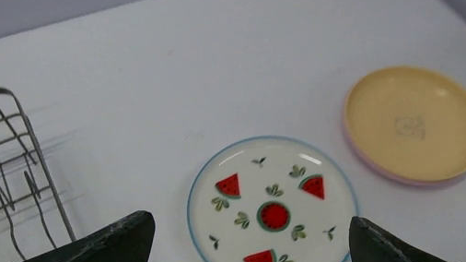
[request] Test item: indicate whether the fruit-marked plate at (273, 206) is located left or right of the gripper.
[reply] It's right for the fruit-marked plate at (273, 206).
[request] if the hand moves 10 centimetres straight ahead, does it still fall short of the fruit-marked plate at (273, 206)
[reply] Yes.
